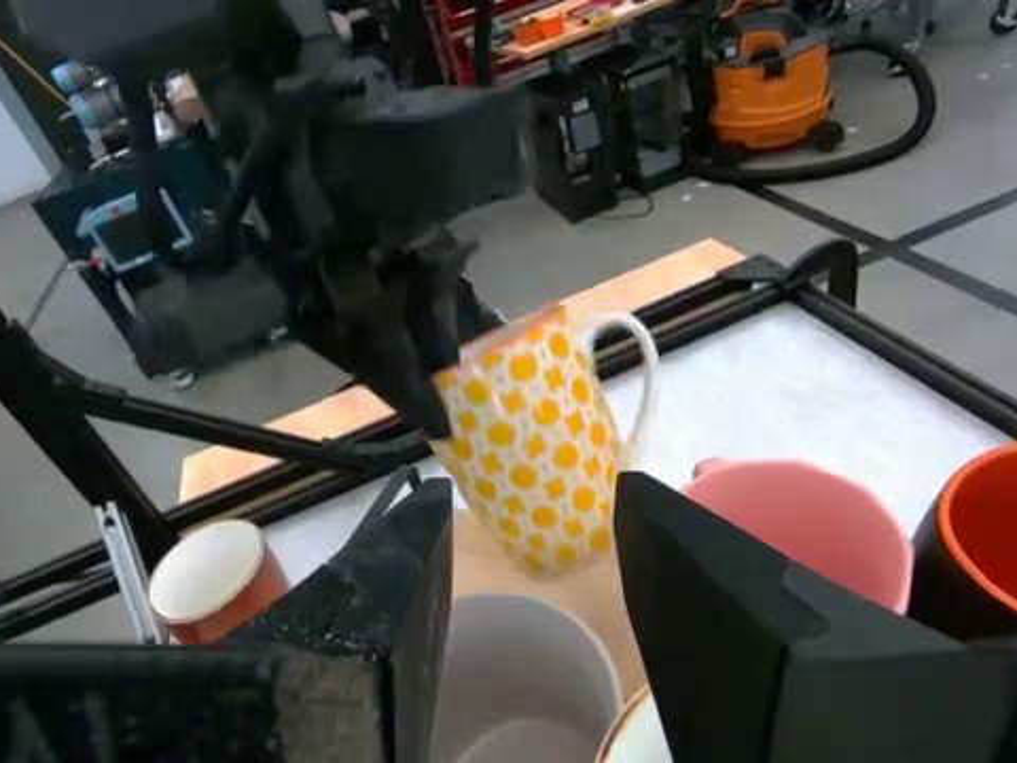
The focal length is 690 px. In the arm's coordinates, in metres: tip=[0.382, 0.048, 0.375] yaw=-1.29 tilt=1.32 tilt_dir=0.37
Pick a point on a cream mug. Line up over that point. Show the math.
Cream mug: pixel (509, 649)
Where the gripper would land: below the image
Gap right in the image ~ -0.046 m
Gap up in the image ~ 0.084 m
Image right, in the arm's axes = (cos(yaw), sin(yaw)) = (cos(-1.29), sin(-1.29)) = (0.277, -0.961)
Image up, in the arm's axes = (-sin(yaw), cos(yaw)) = (0.961, 0.277)
Move = gap right * image right + gap up * image up = -0.046 * (0.277, -0.961) + 0.084 * (0.961, 0.277) = (0.068, 0.067) m
New position = tip + move = (0.382, 0.048) + (0.068, 0.067) = (0.450, 0.115) m
Distance to move = sqrt(0.068**2 + 0.067**2) = 0.095 m
Lined up to begin with (within 0.02 m)? 0.095 >= 0.02, so no
